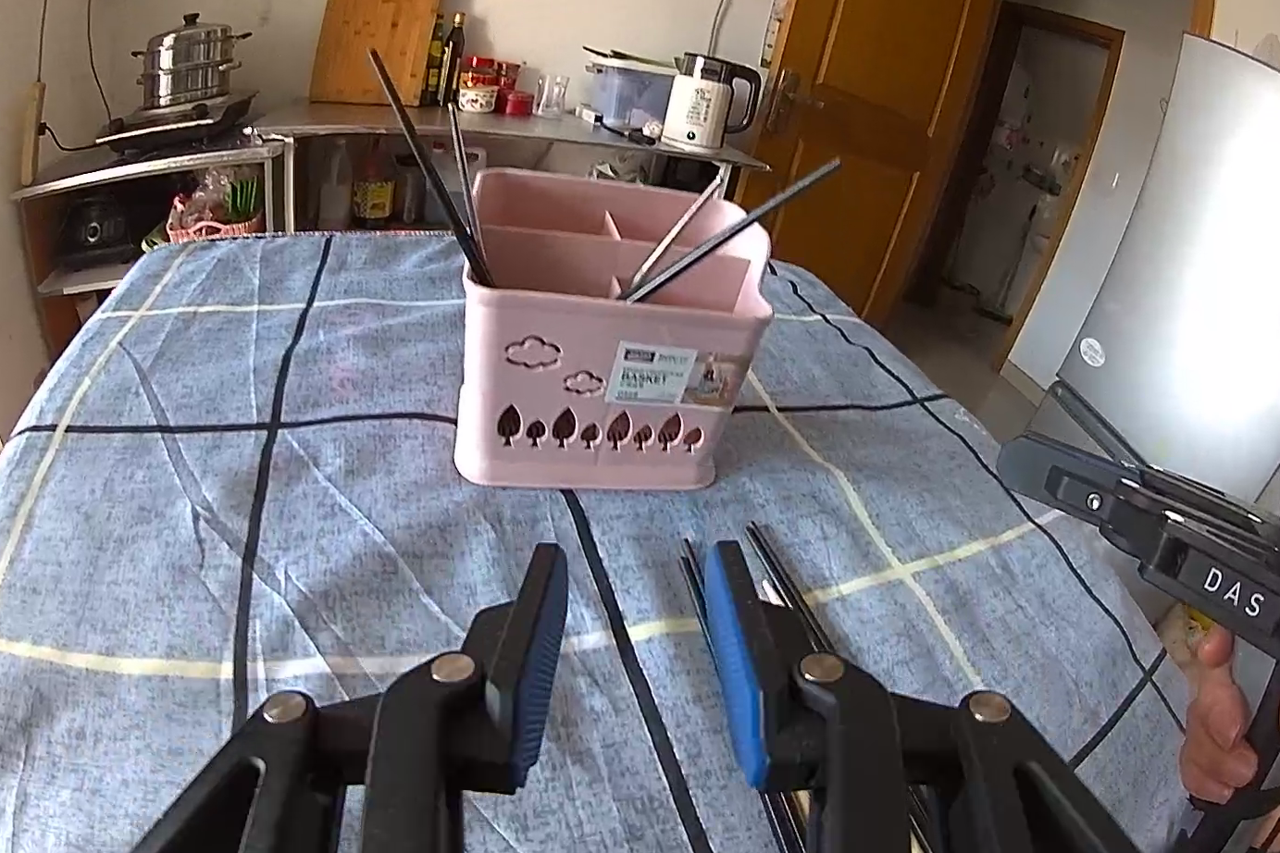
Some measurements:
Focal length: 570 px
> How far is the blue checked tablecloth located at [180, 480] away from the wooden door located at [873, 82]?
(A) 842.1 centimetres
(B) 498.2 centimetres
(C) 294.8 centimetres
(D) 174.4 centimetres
D
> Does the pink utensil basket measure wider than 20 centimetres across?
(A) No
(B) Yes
A
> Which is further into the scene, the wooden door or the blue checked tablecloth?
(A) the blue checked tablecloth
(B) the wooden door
B
